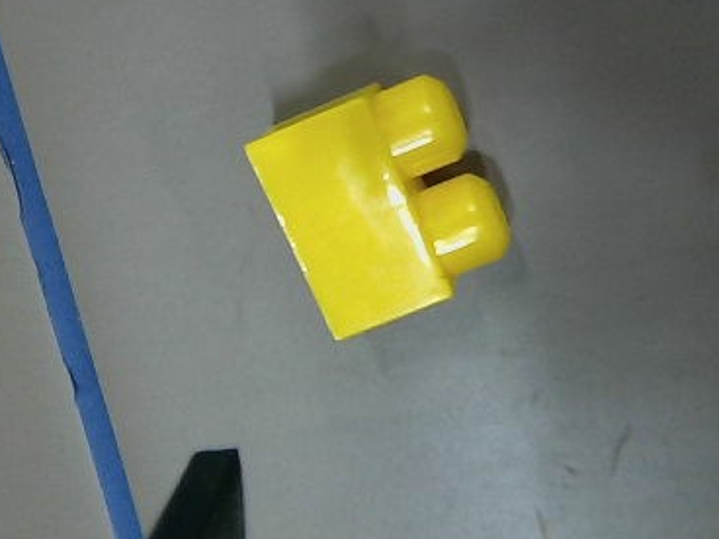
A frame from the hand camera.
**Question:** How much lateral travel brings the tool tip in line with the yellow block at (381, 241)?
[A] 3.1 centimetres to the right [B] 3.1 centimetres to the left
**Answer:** [B] 3.1 centimetres to the left

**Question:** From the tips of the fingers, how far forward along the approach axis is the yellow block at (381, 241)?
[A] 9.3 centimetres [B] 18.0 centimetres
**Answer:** [A] 9.3 centimetres

